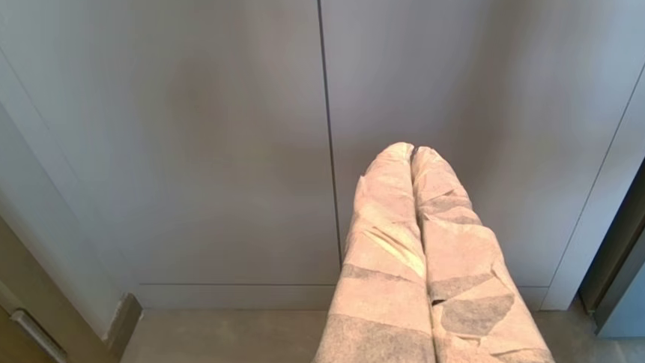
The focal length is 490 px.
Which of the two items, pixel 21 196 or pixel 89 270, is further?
pixel 89 270

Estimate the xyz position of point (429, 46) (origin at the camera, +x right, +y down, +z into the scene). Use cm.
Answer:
(14.6, -18.6, 67.4)

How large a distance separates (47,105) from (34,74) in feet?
0.17

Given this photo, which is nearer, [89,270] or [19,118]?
[19,118]

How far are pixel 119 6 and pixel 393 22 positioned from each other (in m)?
0.35

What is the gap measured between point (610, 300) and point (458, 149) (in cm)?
51.3

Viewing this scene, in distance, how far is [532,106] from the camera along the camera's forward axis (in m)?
0.73

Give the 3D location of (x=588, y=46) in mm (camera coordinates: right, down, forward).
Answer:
(368, -188, 661)

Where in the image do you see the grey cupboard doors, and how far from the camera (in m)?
(247, 102), 0.754 m

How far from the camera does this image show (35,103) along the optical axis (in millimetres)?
764

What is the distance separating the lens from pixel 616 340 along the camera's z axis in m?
1.06

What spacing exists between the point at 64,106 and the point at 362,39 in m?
0.45

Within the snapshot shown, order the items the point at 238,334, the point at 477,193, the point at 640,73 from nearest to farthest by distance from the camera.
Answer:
the point at 640,73 → the point at 477,193 → the point at 238,334

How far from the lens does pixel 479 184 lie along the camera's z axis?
0.85m

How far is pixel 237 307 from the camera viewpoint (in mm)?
1158

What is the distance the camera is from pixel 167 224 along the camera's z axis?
95.4 cm

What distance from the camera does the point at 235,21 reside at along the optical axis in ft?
2.17

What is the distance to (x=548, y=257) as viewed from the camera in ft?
3.24
